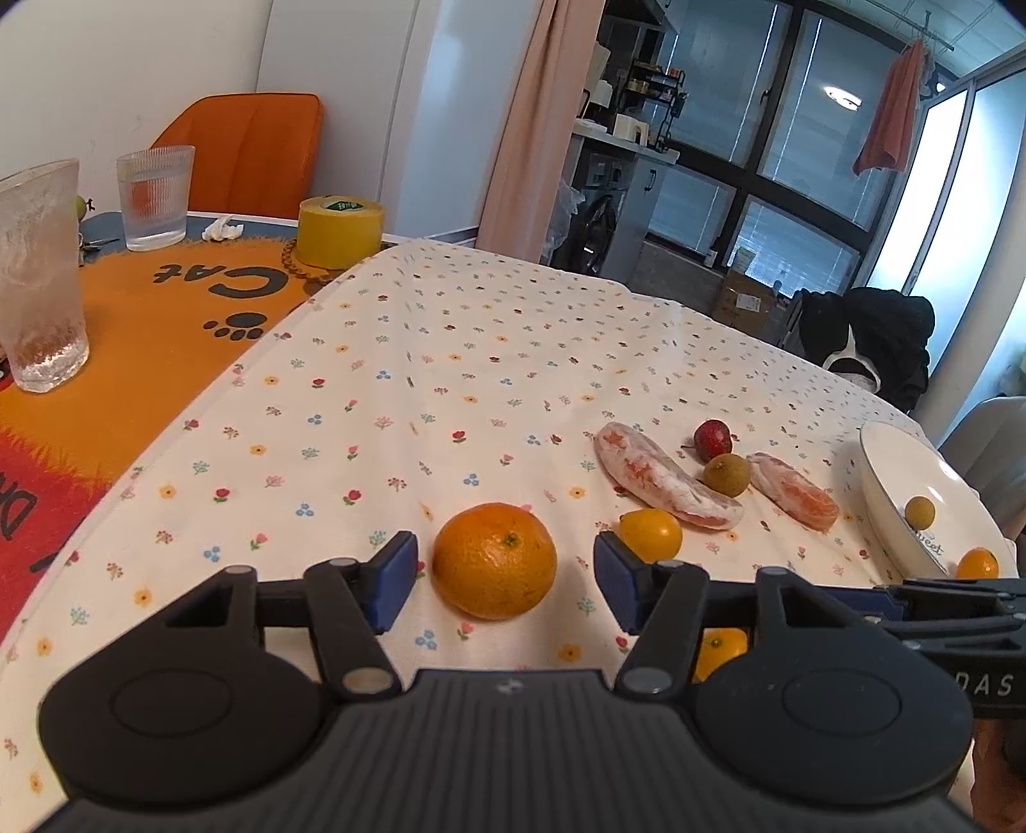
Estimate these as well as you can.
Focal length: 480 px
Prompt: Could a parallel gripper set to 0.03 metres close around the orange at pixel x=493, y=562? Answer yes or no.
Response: No.

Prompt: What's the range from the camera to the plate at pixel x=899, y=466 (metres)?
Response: 0.311 metres, roughly.

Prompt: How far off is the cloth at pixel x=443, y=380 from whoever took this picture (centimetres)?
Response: Estimated at 27.3 centimetres.

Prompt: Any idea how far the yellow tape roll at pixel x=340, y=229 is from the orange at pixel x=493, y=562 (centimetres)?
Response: It's about 33.1 centimetres.

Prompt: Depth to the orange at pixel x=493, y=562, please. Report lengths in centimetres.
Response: Estimated at 14.7 centimetres.

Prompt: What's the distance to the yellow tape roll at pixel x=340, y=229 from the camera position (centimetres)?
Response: About 36.2 centimetres from the camera.

